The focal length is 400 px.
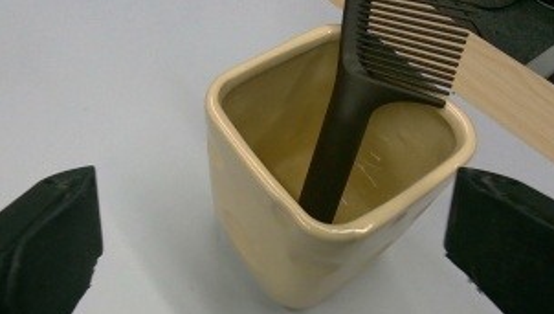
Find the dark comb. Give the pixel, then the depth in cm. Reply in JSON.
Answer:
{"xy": [384, 50], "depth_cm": 16.4}

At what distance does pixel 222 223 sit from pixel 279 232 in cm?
7.7

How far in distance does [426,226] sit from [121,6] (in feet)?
0.977

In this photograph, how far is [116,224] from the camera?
0.231m

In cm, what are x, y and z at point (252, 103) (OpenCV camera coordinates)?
(-1.1, -2.4, 17.8)

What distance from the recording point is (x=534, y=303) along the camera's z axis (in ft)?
0.247

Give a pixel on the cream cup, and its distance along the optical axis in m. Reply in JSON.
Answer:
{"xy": [292, 243], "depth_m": 0.138}

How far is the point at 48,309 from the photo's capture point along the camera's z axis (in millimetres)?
64

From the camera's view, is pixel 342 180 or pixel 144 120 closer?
pixel 342 180

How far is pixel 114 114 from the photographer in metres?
0.275

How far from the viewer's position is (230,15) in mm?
341

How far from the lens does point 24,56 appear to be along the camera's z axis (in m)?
0.298

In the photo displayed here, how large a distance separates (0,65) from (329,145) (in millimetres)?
271

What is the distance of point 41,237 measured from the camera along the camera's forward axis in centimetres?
6.2

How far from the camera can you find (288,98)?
196mm

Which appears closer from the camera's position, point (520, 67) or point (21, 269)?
point (21, 269)

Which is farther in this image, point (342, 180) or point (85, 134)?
point (85, 134)

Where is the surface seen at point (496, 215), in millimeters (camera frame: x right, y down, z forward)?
(43, 12, 82)

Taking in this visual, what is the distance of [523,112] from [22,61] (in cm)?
39.6
